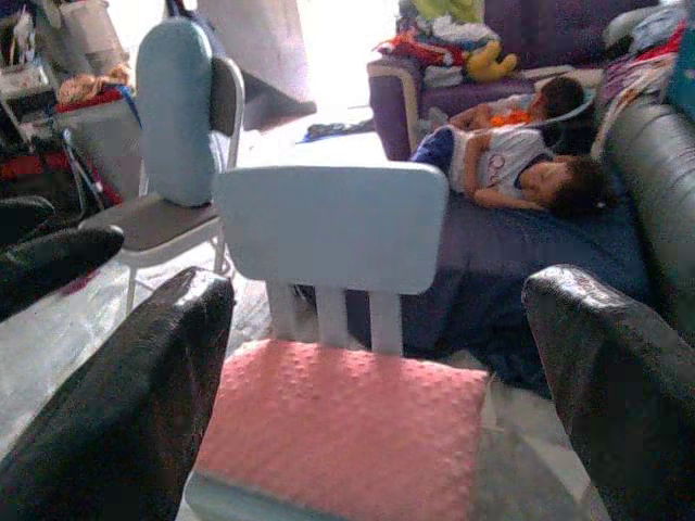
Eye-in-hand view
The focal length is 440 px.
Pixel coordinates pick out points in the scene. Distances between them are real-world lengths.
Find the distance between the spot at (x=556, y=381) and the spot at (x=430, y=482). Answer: They're about 488 millimetres apart.
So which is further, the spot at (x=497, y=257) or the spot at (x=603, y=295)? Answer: The spot at (x=497, y=257) is the more distant one.
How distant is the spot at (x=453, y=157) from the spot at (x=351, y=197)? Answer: Somewhere around 792 millimetres.
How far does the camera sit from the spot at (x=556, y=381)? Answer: About 90 millimetres.
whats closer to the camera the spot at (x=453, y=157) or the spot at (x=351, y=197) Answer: It looks like the spot at (x=351, y=197) is nearer.
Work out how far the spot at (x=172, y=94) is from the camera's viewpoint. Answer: About 1038 millimetres.
